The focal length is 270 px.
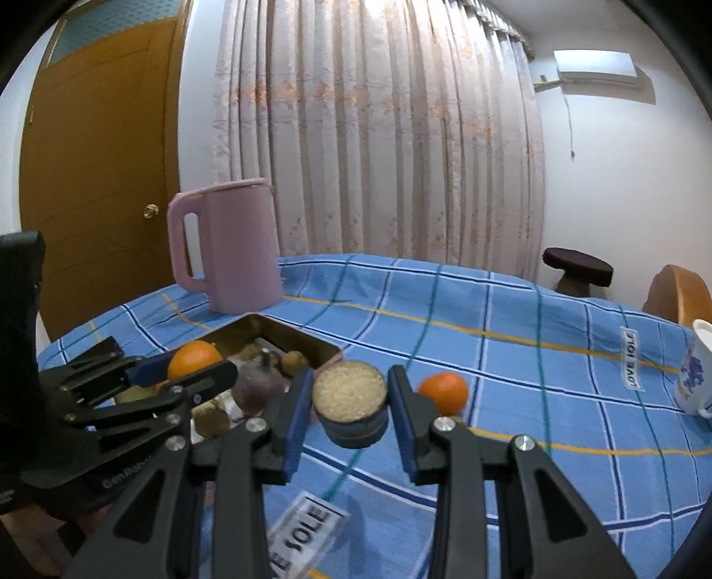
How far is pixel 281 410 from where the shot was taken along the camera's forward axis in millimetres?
84

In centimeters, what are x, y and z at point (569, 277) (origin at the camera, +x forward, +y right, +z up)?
(149.2, 162.0, 19.9)

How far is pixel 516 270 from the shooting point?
77.03 inches

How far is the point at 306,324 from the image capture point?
1.252ft

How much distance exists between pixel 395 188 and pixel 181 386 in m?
1.270

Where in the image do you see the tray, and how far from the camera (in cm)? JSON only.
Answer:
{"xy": [294, 332], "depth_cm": 28.0}

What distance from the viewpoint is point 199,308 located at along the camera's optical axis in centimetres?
44.4

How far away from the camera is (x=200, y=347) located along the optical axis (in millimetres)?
152

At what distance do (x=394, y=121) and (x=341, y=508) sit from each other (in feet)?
4.562

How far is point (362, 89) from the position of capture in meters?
0.974

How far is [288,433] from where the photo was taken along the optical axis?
7.4cm

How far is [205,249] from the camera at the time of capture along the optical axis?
393mm

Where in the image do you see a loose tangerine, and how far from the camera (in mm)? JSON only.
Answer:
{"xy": [444, 392], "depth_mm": 197}

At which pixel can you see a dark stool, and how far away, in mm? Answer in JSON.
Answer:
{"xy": [577, 267], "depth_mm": 1365}

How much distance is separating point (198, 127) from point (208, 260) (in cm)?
77.6

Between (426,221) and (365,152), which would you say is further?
(426,221)

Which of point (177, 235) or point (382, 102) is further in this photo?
point (382, 102)

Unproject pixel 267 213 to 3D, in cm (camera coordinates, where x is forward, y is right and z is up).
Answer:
(41.1, -13.1, 14.8)

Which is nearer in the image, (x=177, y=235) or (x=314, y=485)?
(x=314, y=485)

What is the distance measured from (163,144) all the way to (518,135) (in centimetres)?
227.3
